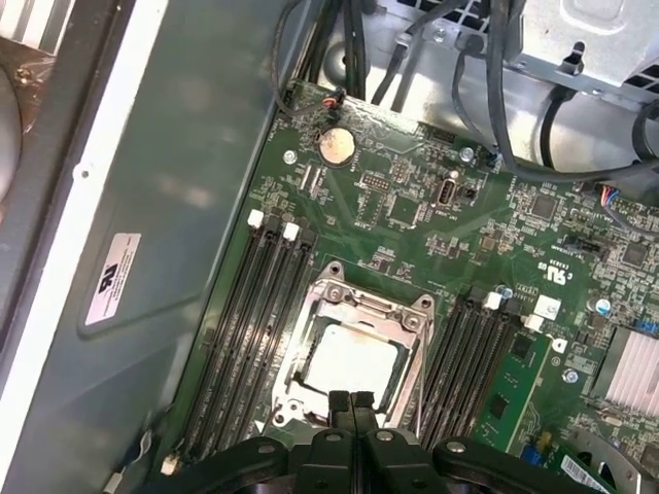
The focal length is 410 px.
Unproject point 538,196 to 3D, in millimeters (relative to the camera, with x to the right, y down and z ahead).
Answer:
(120, -32, 231)

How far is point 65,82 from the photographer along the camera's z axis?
3.41 inches

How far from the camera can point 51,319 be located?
0.09 m

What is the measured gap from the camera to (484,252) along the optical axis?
0.23 metres

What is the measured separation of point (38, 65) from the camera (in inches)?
9.91

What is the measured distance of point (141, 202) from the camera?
5.05 inches

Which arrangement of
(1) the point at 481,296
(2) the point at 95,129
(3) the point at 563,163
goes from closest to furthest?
(2) the point at 95,129
(1) the point at 481,296
(3) the point at 563,163

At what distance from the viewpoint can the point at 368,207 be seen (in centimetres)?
23.5

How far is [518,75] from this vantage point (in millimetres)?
243

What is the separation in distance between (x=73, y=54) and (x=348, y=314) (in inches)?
6.89

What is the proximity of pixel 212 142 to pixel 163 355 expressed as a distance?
0.366ft

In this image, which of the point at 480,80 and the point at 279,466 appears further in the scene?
the point at 480,80

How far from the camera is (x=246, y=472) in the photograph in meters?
0.10

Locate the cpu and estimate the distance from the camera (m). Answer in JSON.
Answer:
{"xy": [350, 362], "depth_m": 0.229}

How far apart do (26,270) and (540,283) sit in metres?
0.24

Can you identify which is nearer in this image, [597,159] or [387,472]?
[387,472]

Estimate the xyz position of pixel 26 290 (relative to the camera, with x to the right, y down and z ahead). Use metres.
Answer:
(-0.067, 0.009, 0.090)
